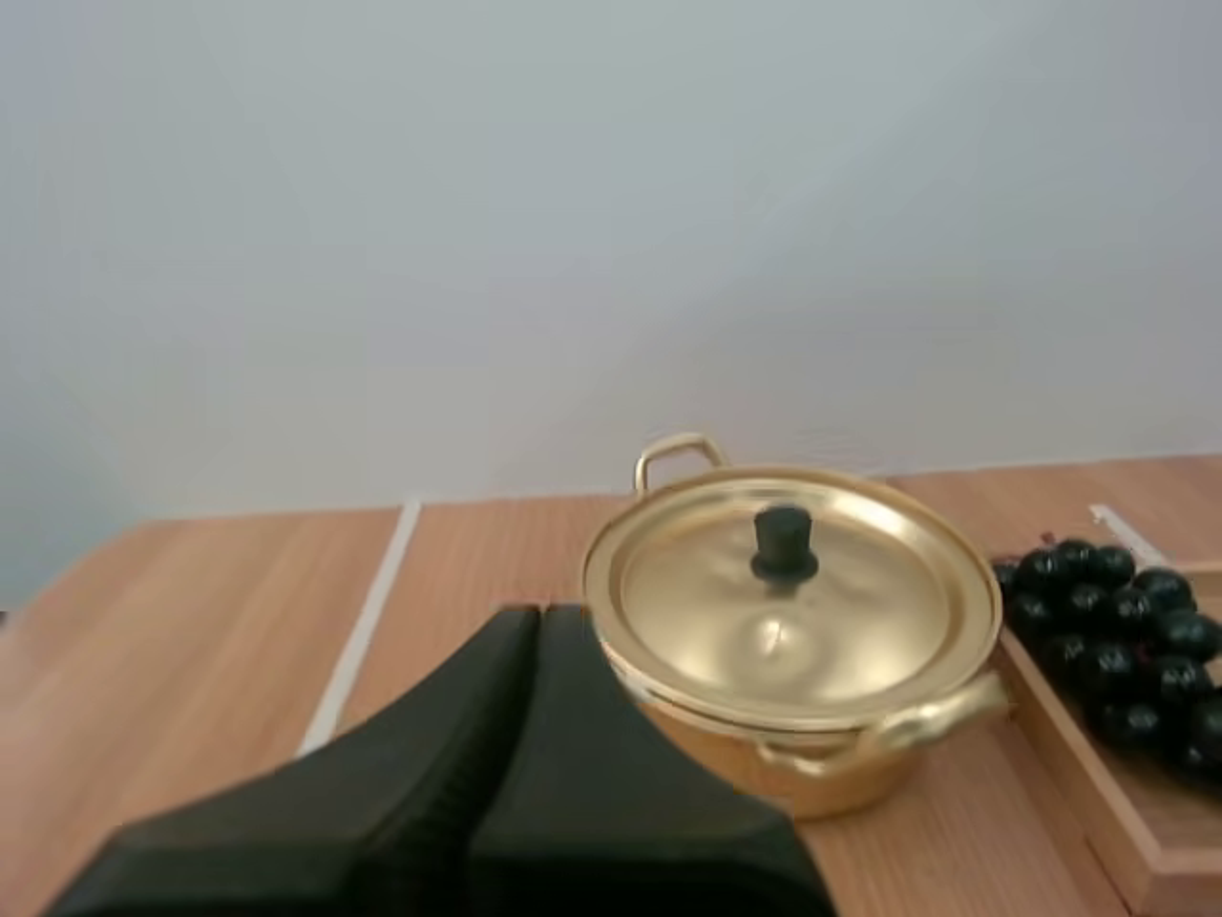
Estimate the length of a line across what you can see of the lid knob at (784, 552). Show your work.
Real size ≈ 3.2 cm
Opposite edges: (784, 505), (784, 583)
Size in pixels = 583 - 505 = 78 px
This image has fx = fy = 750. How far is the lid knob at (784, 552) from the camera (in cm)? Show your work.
Depth = focal length · real size / size in pixels = 750 · 3.2 / 78 = 30.8 cm
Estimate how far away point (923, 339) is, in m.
0.478
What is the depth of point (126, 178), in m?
0.421
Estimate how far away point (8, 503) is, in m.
0.522
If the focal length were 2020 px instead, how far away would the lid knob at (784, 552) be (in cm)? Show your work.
Depth = focal length · real size / size in pixels = 2020 · 3.2 / 78 = 82.9 cm
